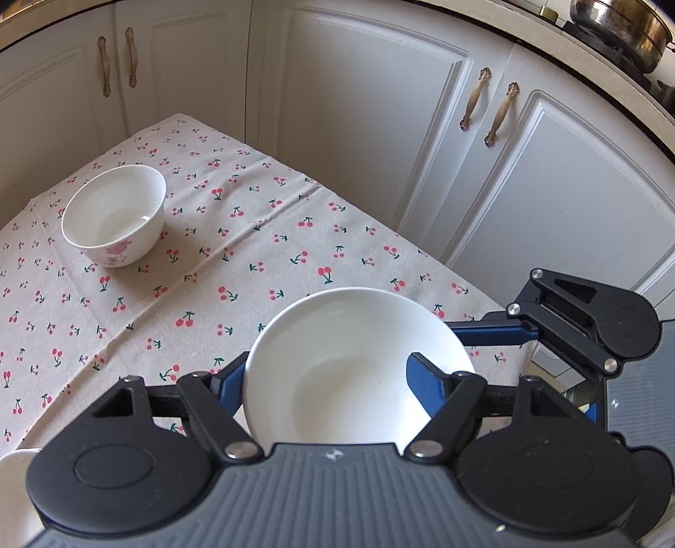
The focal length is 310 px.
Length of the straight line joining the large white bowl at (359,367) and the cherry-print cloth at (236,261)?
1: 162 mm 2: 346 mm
1

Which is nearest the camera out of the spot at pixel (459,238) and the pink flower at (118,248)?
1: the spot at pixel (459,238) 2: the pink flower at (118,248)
2

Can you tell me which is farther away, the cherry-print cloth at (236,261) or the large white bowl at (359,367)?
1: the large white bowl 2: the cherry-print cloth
2

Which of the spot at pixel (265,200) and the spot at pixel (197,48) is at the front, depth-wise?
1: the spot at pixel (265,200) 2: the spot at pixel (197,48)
1

